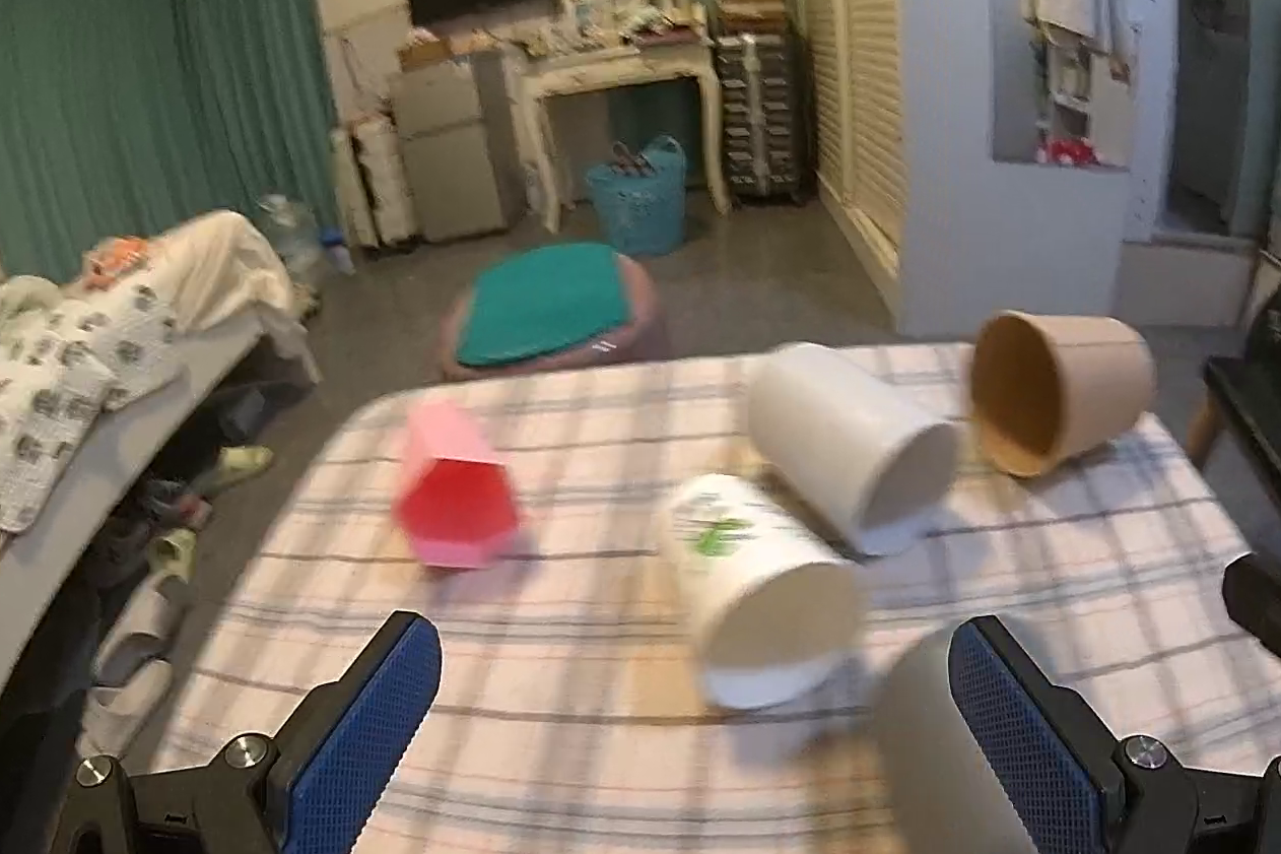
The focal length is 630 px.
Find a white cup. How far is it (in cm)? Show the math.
Location: (768, 601)
Edges: (682, 608), (840, 558)
Size in the image = √((840 − 682)² + (608 − 558)²) = 166 px
Physical size ≈ 5.8 cm
Distance = focal length × physical size / size in the image = 630 × 5.8 / 166 = 22.0 cm
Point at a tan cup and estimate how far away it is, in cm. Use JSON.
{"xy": [1079, 382], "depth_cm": 26.4}
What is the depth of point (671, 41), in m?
1.96
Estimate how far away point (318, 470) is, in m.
0.40
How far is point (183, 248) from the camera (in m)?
1.08
